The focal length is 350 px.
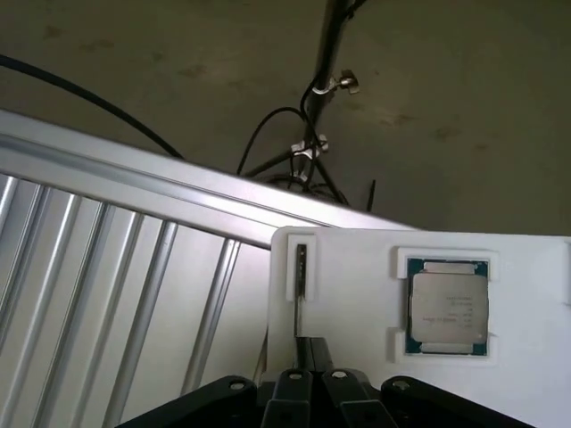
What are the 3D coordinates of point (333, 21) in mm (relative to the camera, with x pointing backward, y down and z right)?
(-266, -150, 37)

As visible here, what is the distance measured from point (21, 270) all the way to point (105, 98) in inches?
41.71

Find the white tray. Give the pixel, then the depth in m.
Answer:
(357, 295), 0.205 m

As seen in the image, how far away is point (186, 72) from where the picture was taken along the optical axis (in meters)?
1.114

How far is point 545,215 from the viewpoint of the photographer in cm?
109.6

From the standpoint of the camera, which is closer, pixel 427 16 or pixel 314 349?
pixel 314 349

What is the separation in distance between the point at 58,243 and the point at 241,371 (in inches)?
5.35

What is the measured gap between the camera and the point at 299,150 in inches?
26.97

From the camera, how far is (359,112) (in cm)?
111.2

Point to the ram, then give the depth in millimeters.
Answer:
(302, 267), 184 millimeters

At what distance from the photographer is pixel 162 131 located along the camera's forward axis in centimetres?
109.5

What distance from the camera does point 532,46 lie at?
3.747 ft

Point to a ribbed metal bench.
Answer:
(107, 295)

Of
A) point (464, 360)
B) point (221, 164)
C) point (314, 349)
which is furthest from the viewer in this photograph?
point (221, 164)

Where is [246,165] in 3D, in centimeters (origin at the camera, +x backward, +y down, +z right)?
(-108.8, -16.3, -11.8)

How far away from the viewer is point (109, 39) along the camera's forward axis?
111.7cm

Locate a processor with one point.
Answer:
(447, 306)

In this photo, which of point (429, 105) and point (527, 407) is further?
point (429, 105)

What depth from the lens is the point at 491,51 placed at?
44.80 inches

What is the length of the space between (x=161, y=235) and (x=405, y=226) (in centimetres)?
14.9

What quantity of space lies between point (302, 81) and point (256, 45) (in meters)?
0.191
